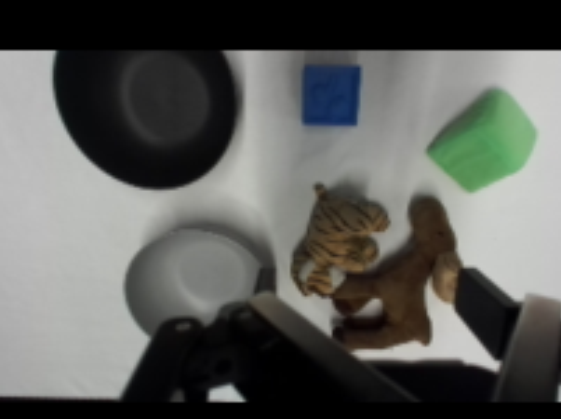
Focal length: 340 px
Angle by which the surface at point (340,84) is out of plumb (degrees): 88 deg
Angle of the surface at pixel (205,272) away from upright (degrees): 90 deg
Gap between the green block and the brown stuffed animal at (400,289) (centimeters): 3.2 cm
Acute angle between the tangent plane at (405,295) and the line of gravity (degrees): 77 deg
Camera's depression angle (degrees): 73 deg
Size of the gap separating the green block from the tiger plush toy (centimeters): 7.9 cm
